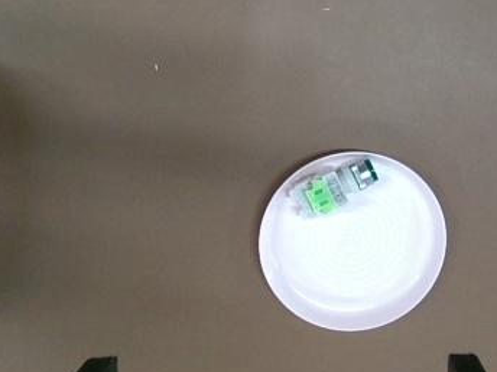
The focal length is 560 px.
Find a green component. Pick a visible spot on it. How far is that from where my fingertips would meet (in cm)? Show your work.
Where the fingertips would meet: at (284, 365), depth ~ 16.4 cm
Green component: at (320, 196), depth ~ 52.5 cm
Ahead = object depth - fingertip depth = 52.5 - 16.4 = 36.1 cm
Right of the fingertips ~ 1.0 cm
Down from the fingertips ~ -2.7 cm
Total distance = sqrt(ahead**2 + right**2 + down**2) = sqrt(36.1**2 + 1.0**2 + (-2.7)**2) = 36.2 cm
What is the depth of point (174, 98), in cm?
52.9
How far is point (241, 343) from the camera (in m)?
0.582
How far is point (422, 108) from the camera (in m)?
0.544
